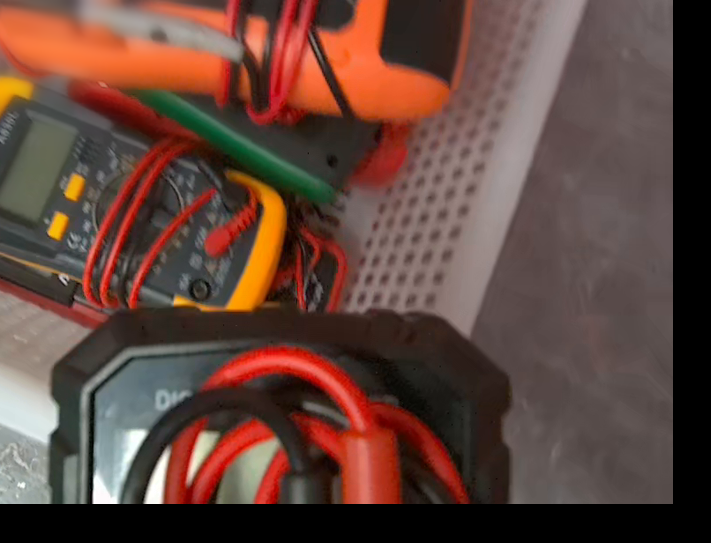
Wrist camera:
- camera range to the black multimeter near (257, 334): 8.0 centimeters
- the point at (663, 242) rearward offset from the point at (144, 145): 17.3 centimeters
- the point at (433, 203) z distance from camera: 30.3 centimeters
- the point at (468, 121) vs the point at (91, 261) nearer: the point at (91, 261)
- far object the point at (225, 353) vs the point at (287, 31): the point at (287, 31)
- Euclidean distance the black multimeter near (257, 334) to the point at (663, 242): 40.6 centimeters
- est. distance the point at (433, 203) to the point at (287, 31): 12.5 centimeters
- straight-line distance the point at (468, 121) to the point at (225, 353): 25.7 centimeters
